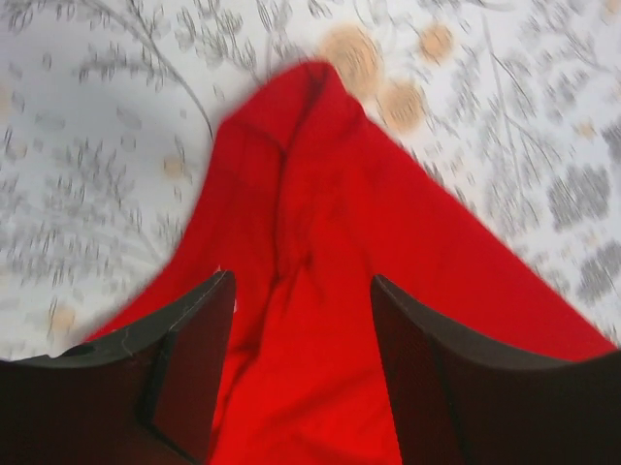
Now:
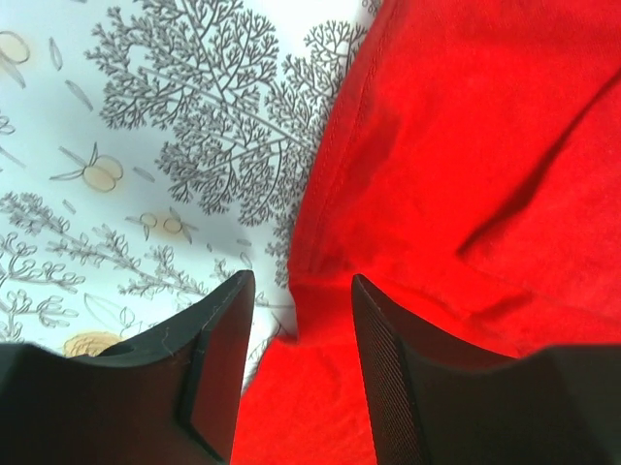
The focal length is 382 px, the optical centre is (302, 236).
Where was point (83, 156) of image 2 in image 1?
out of view
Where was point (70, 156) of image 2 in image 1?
out of view
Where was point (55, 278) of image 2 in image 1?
out of view
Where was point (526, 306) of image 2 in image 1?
out of view
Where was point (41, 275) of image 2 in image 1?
out of view
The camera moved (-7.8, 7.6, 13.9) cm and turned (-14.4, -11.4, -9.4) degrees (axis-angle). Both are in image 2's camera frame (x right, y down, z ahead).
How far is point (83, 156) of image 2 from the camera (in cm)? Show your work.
In image 1: out of view, so can't triangulate
Estimated depth ≈ 12.8 cm
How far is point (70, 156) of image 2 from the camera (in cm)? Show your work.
In image 1: out of view, so can't triangulate
Estimated depth ≈ 12.8 cm
